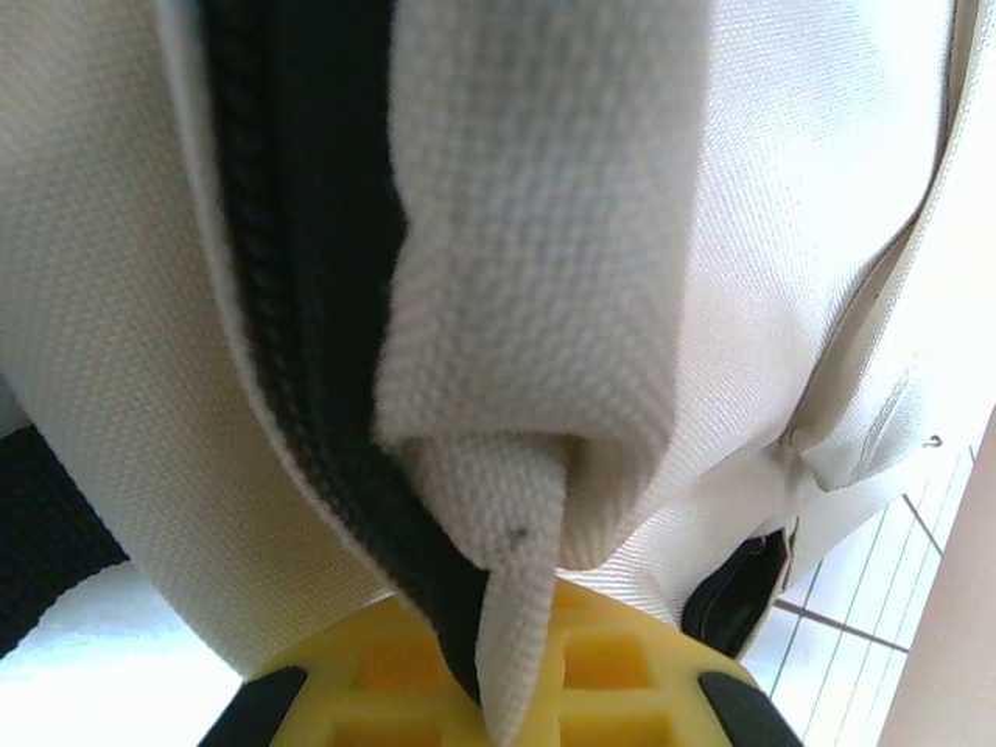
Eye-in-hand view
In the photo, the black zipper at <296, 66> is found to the left of the gripper.
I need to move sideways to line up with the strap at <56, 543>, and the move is 2 in left.
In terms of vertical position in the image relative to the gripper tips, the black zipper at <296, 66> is further up.
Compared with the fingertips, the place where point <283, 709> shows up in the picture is lower.
